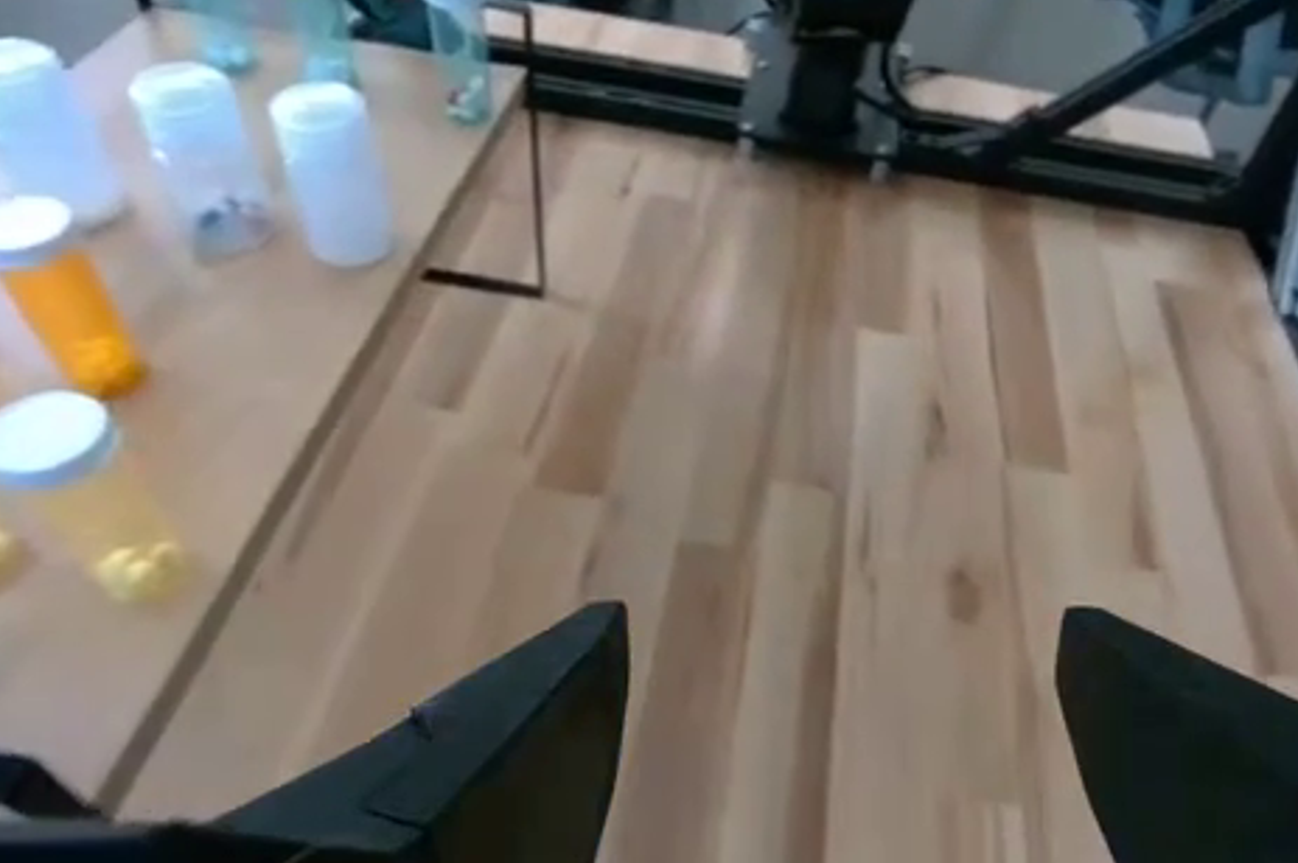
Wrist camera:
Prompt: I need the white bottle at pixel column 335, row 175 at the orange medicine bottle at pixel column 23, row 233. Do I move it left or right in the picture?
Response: left

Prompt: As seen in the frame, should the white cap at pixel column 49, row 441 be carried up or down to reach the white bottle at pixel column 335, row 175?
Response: up

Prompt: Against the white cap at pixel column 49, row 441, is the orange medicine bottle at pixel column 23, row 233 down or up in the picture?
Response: up

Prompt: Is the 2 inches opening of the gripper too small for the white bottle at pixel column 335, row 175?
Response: nope

